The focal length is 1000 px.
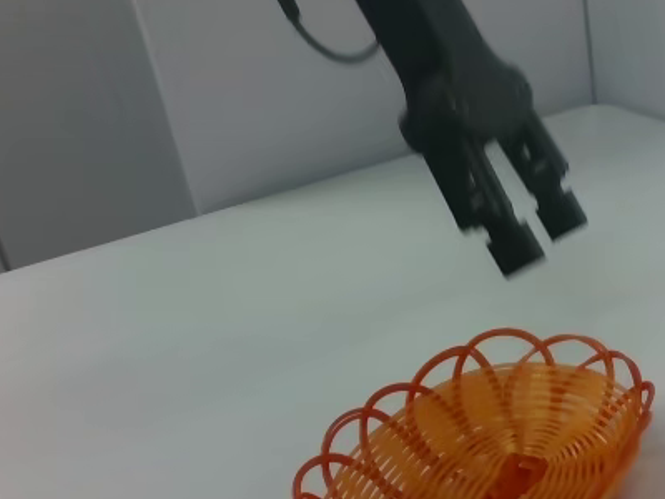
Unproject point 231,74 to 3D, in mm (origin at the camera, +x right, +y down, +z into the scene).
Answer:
(-84, -148, 871)

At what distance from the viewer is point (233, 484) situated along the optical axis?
0.48m

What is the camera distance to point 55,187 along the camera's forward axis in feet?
3.80

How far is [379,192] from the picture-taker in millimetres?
845

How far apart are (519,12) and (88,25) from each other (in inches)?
18.30

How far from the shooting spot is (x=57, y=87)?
1.12m

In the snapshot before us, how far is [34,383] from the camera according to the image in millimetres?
644

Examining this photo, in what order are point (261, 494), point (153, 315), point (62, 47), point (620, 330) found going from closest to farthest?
point (261, 494) < point (620, 330) < point (153, 315) < point (62, 47)

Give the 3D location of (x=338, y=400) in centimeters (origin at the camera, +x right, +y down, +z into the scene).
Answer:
(0.3, 8.1, 53.6)

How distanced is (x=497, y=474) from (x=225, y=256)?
1.298 ft

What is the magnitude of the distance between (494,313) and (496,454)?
0.16m

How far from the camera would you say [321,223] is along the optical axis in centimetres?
80.7

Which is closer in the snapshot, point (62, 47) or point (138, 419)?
point (138, 419)

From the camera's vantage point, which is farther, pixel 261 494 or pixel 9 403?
pixel 9 403

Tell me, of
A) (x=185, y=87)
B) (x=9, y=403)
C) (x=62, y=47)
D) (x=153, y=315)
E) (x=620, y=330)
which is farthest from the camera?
(x=62, y=47)

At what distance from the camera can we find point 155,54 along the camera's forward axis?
0.85 m

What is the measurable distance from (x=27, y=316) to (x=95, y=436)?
221 mm

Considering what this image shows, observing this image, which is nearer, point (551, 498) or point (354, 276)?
point (551, 498)

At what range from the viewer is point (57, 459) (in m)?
0.55

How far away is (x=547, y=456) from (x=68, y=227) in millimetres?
852

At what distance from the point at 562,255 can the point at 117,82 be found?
644 millimetres

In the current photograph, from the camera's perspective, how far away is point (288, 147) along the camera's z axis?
903 millimetres

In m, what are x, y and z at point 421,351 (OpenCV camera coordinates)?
(0.050, 0.058, 0.566)
